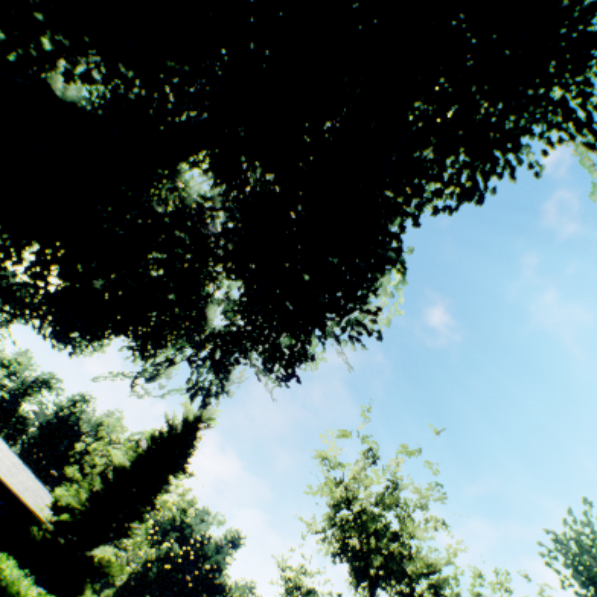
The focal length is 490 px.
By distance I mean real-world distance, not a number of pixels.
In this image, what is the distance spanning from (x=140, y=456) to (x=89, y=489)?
4718 millimetres

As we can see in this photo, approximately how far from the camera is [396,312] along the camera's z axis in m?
19.3

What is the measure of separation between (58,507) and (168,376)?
19.6 metres

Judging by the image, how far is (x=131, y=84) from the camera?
13.2 metres

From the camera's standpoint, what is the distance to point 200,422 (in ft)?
141

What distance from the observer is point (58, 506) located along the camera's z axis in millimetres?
35094

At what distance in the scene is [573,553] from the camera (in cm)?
1609

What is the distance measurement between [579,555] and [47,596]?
20009 millimetres

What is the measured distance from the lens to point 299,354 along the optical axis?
19149 millimetres

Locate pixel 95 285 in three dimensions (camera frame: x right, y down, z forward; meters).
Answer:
(-8.91, -0.31, 21.81)

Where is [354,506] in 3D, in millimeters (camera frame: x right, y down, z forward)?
(4091, 15556, 33875)

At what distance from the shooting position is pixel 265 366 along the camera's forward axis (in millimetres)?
17942

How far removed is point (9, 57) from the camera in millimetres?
15839

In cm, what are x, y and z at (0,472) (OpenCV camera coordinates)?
(-1966, 1174, 3091)

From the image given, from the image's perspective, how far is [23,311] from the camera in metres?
21.3
